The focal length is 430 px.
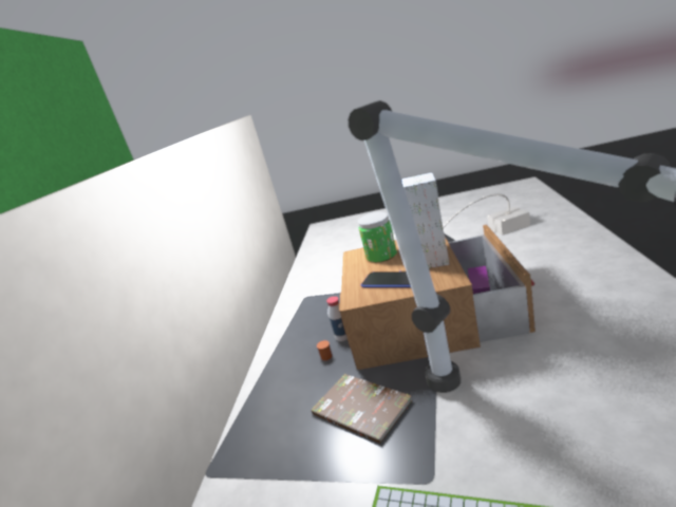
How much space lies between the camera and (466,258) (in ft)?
4.072

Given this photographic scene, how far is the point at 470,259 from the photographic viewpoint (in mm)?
1242

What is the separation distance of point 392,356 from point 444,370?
155mm

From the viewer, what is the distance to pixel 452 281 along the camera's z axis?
948mm

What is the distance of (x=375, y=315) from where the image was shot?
37.53 inches

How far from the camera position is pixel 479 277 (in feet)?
3.691

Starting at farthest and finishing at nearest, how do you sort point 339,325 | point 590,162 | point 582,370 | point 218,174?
point 218,174
point 339,325
point 582,370
point 590,162

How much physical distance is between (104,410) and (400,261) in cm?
72.5

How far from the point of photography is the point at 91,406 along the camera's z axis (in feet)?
2.495

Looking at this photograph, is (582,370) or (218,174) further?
(218,174)

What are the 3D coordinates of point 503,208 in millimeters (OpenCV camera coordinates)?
(659, -179, 1704)

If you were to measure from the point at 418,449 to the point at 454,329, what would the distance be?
290 mm

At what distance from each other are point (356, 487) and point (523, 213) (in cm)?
110.0

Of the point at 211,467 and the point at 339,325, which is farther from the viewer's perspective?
the point at 339,325

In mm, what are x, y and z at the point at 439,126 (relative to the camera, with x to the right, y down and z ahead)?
(162, -202, 680)

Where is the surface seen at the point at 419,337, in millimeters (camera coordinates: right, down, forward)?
(186, 191, 972)

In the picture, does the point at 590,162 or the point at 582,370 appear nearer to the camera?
the point at 590,162

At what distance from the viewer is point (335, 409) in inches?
35.22

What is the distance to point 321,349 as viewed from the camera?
1064 mm

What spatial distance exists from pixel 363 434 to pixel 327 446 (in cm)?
7.3

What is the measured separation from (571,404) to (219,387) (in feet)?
2.895

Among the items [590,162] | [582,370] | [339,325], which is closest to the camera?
[590,162]

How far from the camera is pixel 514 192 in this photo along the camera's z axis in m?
1.834
